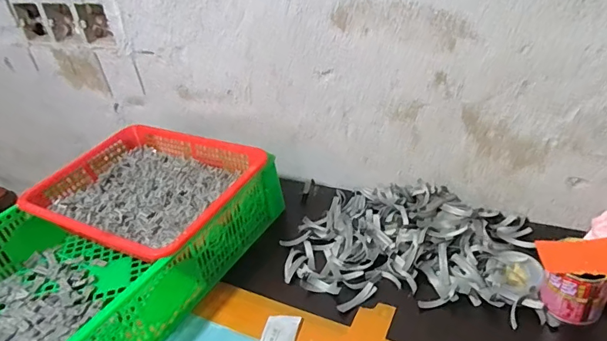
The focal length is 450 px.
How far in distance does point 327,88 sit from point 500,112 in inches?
9.70

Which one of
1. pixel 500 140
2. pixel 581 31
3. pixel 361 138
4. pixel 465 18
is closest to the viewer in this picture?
pixel 581 31

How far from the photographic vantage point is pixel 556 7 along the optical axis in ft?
1.571

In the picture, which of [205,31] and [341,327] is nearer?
[341,327]

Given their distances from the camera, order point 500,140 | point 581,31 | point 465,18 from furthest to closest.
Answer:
point 500,140, point 465,18, point 581,31

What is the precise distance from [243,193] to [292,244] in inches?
3.91

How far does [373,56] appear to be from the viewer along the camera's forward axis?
609 mm

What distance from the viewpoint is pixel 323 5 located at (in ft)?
1.977

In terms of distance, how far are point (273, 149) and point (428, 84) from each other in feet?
0.964

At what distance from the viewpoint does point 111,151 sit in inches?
30.13

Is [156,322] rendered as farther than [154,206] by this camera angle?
No

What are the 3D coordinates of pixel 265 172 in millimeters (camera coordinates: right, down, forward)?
(-55, 4, 669)

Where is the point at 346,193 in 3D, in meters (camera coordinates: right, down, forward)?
(0.070, 0.039, 0.732)

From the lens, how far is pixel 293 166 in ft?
2.531

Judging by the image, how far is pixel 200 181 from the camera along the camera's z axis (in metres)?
0.697

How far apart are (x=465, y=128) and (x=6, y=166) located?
1.183 meters

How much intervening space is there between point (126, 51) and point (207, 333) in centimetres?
53.0

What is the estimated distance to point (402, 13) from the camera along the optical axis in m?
0.559

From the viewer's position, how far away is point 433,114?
0.611 metres

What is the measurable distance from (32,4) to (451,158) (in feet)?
2.692

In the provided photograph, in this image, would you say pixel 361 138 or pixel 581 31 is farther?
pixel 361 138

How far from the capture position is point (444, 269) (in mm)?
550

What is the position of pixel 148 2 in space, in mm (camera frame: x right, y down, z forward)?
(-246, -268, 741)
